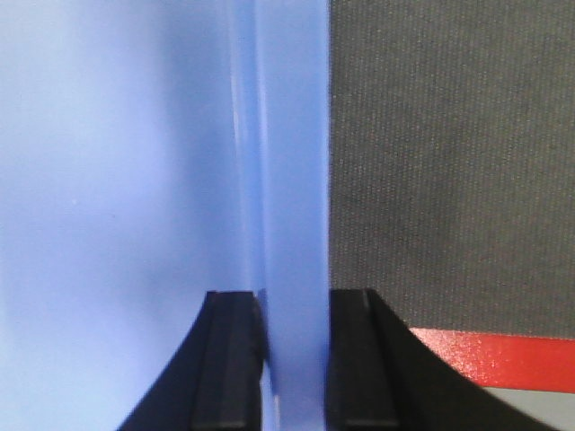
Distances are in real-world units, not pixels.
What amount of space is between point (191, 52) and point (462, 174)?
0.134 m

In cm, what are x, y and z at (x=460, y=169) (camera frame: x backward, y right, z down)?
(-20.7, 8.1, -1.5)

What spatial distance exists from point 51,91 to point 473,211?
0.181 meters

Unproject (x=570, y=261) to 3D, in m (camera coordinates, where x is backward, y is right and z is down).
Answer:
(-0.222, 0.141, 0.030)

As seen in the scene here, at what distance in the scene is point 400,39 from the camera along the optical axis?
7.36 inches

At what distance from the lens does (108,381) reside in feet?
0.536

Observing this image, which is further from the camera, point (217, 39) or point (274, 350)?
point (217, 39)

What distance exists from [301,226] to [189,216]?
71mm

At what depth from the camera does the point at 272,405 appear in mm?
103

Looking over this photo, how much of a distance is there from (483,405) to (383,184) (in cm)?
13.4

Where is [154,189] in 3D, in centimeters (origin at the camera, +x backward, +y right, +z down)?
(-15.1, -4.5, -0.4)

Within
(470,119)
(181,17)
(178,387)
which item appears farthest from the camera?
(470,119)

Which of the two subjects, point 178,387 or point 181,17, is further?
point 181,17

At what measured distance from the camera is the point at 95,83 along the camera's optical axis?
14.4cm

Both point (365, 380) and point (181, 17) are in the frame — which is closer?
point (365, 380)

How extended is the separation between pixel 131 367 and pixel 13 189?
7.4cm

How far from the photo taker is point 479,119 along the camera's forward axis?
203mm

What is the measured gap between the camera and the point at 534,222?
0.208 metres

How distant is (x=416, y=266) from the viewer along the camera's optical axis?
21.1 centimetres

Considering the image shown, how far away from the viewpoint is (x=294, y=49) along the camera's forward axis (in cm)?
8.5

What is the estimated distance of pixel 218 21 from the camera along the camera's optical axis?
140 millimetres

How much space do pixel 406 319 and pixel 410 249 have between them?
34 mm

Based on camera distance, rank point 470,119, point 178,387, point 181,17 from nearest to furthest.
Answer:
1. point 178,387
2. point 181,17
3. point 470,119
